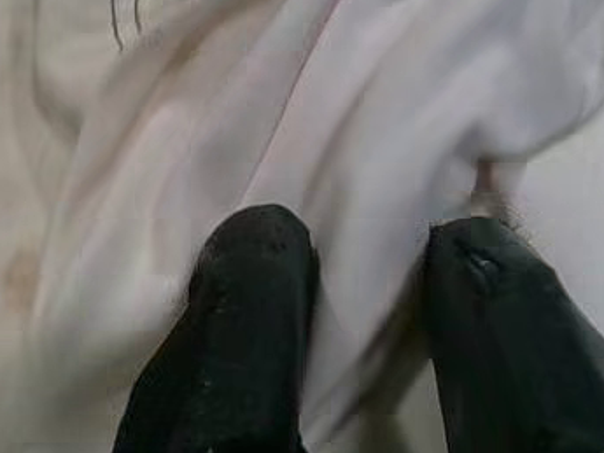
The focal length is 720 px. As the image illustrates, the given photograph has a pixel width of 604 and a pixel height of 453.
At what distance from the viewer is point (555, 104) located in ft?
0.363

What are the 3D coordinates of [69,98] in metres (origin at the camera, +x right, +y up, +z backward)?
(-0.049, 0.027, -0.148)

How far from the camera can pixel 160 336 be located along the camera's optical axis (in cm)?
9.9

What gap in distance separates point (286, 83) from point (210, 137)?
0.58 inches

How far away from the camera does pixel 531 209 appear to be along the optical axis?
103mm

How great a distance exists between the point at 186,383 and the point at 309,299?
0.028 metres

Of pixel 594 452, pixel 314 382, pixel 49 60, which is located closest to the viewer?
pixel 594 452

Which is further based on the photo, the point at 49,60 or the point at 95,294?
the point at 49,60

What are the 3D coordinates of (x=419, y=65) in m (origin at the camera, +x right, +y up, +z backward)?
(0.018, 0.024, -0.106)

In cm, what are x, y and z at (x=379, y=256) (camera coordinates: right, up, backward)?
(1.1, -0.4, -9.8)

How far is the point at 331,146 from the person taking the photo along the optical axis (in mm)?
105

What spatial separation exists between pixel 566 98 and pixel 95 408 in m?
0.086

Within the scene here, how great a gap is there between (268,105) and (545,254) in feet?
0.154

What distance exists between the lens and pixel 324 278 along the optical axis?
98 mm

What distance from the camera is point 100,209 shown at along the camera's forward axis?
114 mm

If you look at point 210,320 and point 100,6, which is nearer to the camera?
point 210,320

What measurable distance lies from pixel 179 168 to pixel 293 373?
5.0cm

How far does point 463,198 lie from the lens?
0.347 ft

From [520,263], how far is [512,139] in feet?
0.093

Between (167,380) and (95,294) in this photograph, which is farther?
(95,294)

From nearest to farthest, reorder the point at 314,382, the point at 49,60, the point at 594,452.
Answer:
the point at 594,452 < the point at 314,382 < the point at 49,60

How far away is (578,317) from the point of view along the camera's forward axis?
0.078m

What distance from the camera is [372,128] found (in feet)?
0.333
